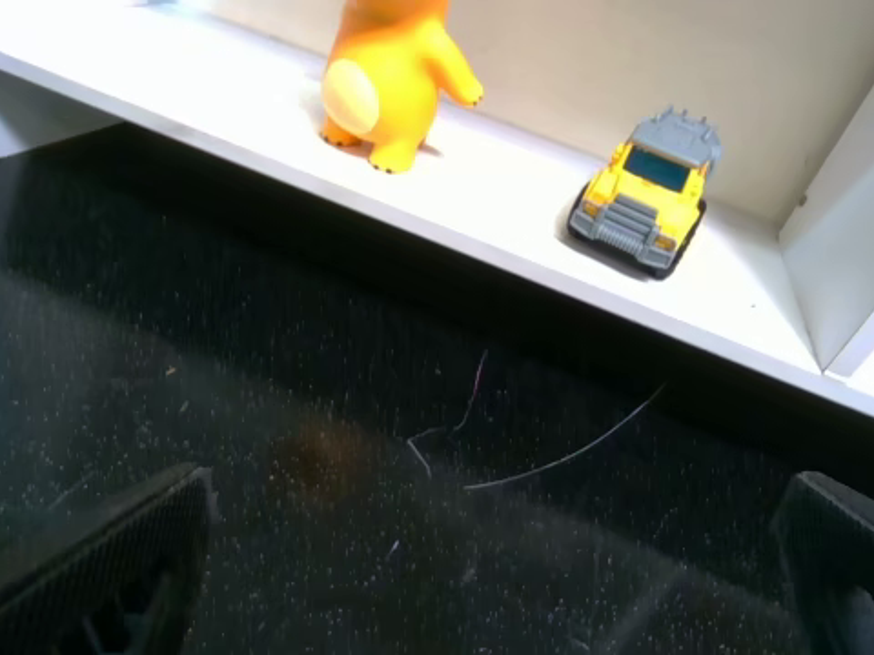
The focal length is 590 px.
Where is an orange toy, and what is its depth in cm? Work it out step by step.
Location: (386, 73)
Endpoints: (321, 87), (481, 87)
Apparent size = 481 - 321 = 160 px
Real size ≈ 8.7 cm
Depth = focal length * real size / apparent size = 590 * 8.7 / 160 = 32.1 cm
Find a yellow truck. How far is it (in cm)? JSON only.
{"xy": [650, 179], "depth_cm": 29.7}
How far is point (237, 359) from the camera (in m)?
0.320
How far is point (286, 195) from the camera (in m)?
0.469
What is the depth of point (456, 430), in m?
0.321
